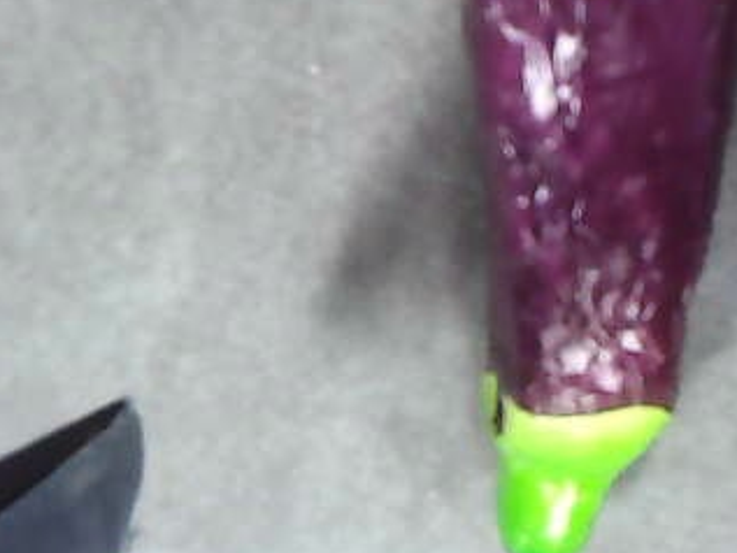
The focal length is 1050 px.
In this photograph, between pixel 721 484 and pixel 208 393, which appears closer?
pixel 721 484

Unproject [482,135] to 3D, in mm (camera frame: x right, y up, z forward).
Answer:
(13, 16, 118)

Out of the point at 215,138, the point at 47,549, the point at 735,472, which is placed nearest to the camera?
the point at 47,549

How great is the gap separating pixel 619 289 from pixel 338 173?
0.055 meters

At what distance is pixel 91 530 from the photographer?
10.8 cm

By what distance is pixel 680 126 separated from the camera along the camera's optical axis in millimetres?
106

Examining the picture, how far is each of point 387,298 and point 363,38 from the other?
0.038 m

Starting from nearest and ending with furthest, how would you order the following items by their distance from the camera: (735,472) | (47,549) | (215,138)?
(47,549) < (735,472) < (215,138)

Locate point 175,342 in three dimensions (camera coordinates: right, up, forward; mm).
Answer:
(-30, -10, 171)

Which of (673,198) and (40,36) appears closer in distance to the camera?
(673,198)

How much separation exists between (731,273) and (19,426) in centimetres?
12.0

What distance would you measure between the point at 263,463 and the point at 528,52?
0.089 meters

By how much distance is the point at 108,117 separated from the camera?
6.58 inches

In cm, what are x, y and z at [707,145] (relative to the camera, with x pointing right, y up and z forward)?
(3.6, 1.4, 10.9)

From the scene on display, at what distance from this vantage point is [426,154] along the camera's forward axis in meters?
0.149

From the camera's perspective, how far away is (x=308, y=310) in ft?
0.529

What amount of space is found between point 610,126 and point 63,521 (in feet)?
0.210

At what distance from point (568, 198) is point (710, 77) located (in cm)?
2.0

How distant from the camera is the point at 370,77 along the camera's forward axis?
0.490 feet

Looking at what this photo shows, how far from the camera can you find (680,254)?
113 mm

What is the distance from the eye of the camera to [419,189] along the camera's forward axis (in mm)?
150

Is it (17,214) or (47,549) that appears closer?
(47,549)

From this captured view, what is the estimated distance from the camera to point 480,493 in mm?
157
